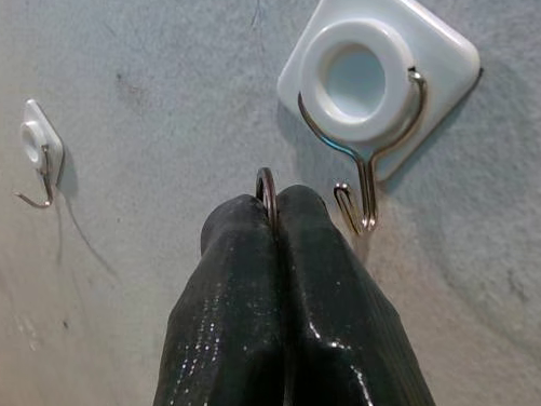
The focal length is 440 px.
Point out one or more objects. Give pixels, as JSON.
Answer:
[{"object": "key ring", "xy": [265, 189]}]

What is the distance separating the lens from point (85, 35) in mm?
184

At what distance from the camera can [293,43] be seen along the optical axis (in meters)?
0.12

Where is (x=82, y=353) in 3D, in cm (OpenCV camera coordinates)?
(-14.9, 12.0, 33.6)

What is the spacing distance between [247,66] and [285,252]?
0.246 ft

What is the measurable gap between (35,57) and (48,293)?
0.674ft

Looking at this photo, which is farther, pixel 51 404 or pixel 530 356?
pixel 51 404

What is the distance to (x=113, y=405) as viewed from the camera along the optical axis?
1.071ft

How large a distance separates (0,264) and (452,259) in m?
0.45

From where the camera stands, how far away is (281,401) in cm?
6.3

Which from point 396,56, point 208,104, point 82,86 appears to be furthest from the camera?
point 82,86

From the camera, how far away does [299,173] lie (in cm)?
13.3

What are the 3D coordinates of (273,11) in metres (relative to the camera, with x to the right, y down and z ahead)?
(0.001, -0.054, 0.120)

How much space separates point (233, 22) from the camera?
0.427ft

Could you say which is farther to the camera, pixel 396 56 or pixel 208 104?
pixel 208 104

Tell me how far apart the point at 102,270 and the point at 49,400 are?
324 millimetres

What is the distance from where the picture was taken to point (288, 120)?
129 mm

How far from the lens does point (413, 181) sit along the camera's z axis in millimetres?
111
